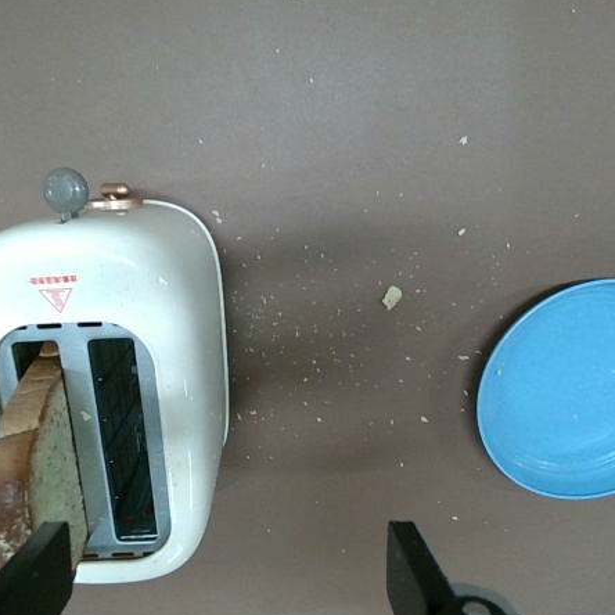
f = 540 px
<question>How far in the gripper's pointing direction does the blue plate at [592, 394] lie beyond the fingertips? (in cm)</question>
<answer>around 29.8 centimeters</answer>
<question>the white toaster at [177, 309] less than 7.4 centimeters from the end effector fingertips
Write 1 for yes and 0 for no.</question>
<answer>0</answer>
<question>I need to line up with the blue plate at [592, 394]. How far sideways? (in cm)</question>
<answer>right 29.4 centimeters</answer>
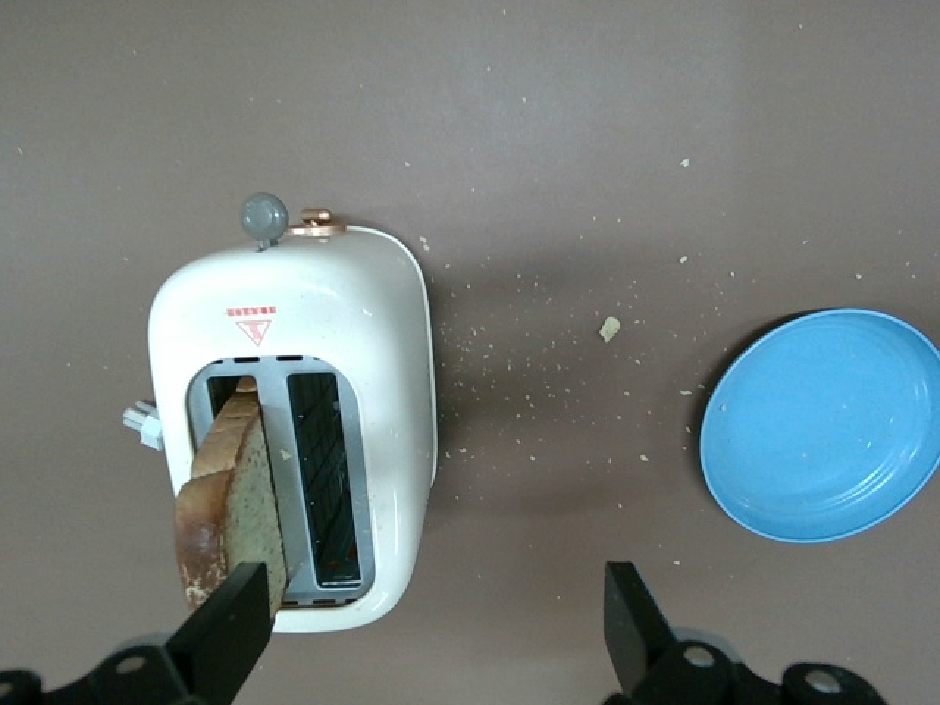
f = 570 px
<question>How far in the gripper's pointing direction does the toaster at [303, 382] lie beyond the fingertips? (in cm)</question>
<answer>around 14.3 centimeters</answer>
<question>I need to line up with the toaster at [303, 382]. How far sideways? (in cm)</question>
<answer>left 8.1 centimeters</answer>
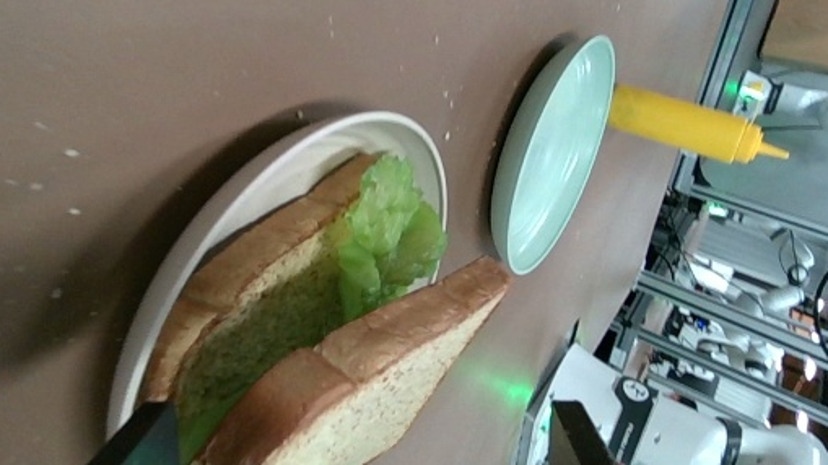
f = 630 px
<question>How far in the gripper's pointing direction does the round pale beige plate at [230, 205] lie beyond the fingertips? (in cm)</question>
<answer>around 4.7 centimeters</answer>
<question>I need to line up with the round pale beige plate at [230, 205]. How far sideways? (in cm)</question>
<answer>left 4.7 centimeters</answer>
